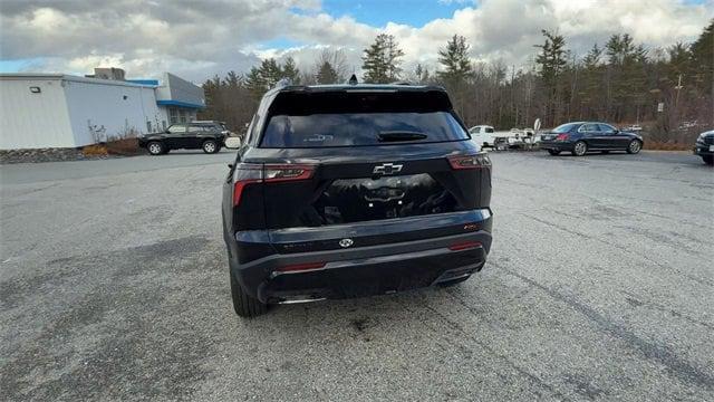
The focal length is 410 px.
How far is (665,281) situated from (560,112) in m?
62.7

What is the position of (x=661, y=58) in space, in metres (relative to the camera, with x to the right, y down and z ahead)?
(42.57, -19.92, 57.66)

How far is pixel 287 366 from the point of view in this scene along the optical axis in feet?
8.76

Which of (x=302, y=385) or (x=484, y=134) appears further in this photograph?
(x=484, y=134)

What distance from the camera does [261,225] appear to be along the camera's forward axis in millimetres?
2568

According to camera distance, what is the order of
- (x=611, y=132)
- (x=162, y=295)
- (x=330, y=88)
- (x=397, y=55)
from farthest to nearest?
(x=397, y=55) → (x=611, y=132) → (x=162, y=295) → (x=330, y=88)

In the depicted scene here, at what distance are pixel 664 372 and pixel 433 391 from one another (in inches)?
56.4

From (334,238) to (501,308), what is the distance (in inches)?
65.9

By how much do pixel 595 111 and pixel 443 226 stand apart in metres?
67.8

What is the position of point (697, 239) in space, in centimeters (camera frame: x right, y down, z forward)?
(425, 48, 513)

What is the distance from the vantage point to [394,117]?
9.64 feet

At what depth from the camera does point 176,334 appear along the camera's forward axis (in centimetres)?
310

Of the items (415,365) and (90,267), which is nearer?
(415,365)

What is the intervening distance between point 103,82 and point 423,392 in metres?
28.3

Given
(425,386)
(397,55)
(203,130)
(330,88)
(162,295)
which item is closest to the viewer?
(425,386)

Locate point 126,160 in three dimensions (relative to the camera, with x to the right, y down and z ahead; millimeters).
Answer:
(-10946, -1935, 19562)

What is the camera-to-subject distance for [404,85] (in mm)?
3125

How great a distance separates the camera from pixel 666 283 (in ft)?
12.5

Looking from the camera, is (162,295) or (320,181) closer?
(320,181)

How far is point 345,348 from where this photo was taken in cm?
285

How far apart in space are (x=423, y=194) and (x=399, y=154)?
0.32m

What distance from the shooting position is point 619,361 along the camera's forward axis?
8.64 ft

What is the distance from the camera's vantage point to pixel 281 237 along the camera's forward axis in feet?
8.35
